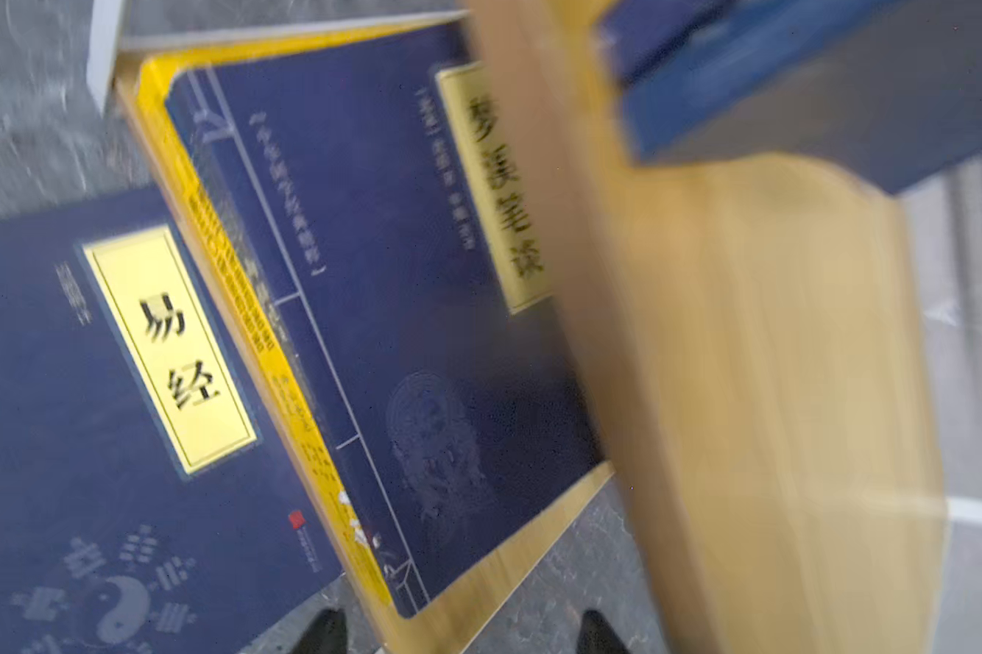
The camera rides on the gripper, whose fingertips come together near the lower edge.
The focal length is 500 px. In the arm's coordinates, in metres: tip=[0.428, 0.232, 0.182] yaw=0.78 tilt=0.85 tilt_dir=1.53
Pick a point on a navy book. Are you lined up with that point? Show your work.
Navy book: pixel (29, 429)
Going straight down, the gripper lands at: (218, 496)
Error right in the image ≈ -0.064 m
Error up in the image ≈ 0.031 m
Image right, in the arm's axes = (cos(yaw), sin(yaw)) = (cos(0.78), sin(0.78)) = (0.711, 0.703)
Image up, in the arm's axes = (-sin(yaw), cos(yaw)) = (-0.703, 0.711)
Move = error right × image right + error up × image up = -0.064 × (0.711, 0.703) + 0.031 × (-0.703, 0.711) = (-0.067, -0.023) m
Goal = tip + move = (0.428, 0.232) + (-0.067, -0.023) = (0.361, 0.209) m
Distance to move = √((-0.067)² + (-0.023)²) = 0.071 m
Lined up (within 0.02 m)? 0.071 ≥ 0.02, so no
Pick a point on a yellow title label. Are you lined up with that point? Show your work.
Yellow title label: pixel (490, 166)
Going straight down, the gripper lands at: (218, 496)
Error right in the image ≈ 0.070 m
Error up in the image ≈ 0.126 m
Image right, in the arm's axes = (cos(yaw), sin(yaw)) = (cos(0.78), sin(0.78)) = (0.711, 0.703)
Image up, in the arm's axes = (-sin(yaw), cos(yaw)) = (-0.703, 0.711)
Move = error right × image right + error up × image up = 0.070 × (0.711, 0.703) + 0.126 × (-0.703, 0.711) = (-0.039, 0.139) m
Goal = tip + move = (0.428, 0.232) + (-0.039, 0.139) = (0.389, 0.371) m
Distance to move = √((-0.039)² + 0.139²) = 0.144 m
Lined up (within 0.02 m)? 0.144 ≥ 0.02, so no
